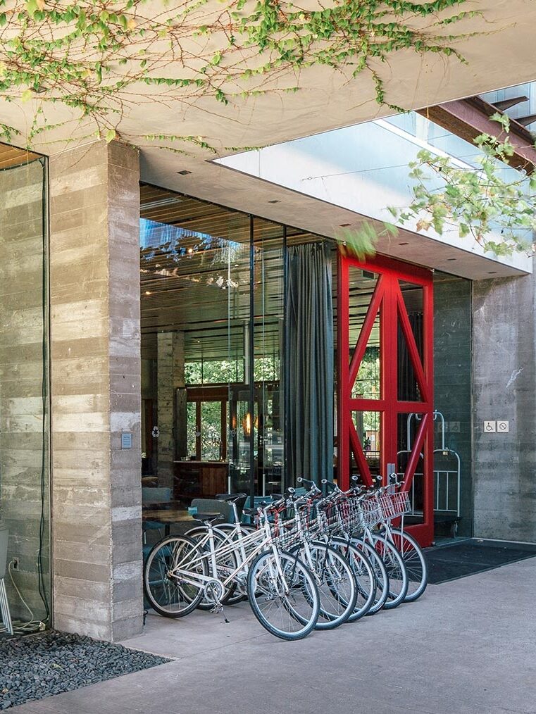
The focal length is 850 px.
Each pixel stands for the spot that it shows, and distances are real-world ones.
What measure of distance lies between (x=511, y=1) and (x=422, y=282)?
6192 millimetres

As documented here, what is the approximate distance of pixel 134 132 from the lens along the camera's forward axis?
5273 millimetres

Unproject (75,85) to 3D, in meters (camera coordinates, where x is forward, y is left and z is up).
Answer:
(4.58, 1.03, 1.46)

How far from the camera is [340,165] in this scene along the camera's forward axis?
7012 millimetres

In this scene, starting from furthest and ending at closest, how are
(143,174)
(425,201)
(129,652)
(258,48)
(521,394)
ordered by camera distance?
1. (521,394)
2. (425,201)
3. (143,174)
4. (129,652)
5. (258,48)

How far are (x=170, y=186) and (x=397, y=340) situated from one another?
149 inches

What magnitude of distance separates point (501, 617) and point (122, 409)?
312 centimetres

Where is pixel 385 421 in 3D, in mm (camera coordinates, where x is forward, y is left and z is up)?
(8961, -1236, -677)

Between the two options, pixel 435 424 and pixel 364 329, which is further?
pixel 435 424

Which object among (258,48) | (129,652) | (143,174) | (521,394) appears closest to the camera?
(258,48)

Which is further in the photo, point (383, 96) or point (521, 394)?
point (521, 394)

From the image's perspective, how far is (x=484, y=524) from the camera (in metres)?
10.4

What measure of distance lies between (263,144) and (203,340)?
1.80 meters

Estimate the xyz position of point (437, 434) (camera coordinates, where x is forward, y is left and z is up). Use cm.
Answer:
(1067, -212, -97)

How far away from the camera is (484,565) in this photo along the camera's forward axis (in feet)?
27.8

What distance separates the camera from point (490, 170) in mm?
7051

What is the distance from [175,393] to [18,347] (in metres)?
1.29

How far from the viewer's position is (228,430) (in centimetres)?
690

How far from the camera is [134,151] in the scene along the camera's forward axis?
5.59 m

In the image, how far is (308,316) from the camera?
26.5 feet

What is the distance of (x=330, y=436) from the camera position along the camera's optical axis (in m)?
8.14

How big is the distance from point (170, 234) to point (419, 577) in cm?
352
